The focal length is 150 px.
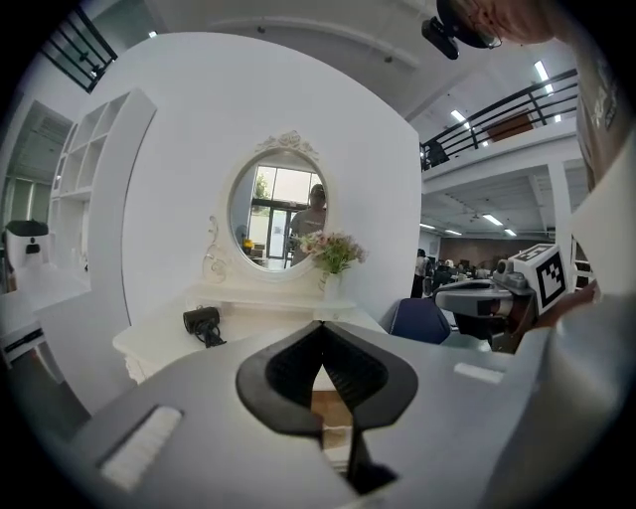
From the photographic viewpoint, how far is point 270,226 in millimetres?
667

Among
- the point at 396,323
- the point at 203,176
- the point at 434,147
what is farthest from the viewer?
the point at 434,147

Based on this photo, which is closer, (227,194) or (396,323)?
(227,194)

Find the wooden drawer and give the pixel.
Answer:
(328, 406)

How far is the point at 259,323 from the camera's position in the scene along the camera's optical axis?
533 millimetres

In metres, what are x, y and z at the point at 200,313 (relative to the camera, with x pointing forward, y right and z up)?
(0.392, -0.395, -0.202)

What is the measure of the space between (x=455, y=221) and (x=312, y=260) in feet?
18.328

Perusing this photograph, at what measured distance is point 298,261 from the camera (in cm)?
69.9

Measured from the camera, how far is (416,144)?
2.744 feet

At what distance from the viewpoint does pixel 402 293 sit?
0.889 m

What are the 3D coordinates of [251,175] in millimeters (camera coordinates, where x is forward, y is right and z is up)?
(617, -322, 355)

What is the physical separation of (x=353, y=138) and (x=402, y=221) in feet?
1.809

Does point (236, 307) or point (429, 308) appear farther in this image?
point (429, 308)

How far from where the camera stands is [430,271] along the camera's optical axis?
11.055 feet

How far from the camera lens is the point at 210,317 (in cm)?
41.1

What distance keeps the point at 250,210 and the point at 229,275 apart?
31.3cm

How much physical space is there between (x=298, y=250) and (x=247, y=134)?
0.617m

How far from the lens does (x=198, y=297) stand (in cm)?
48.2
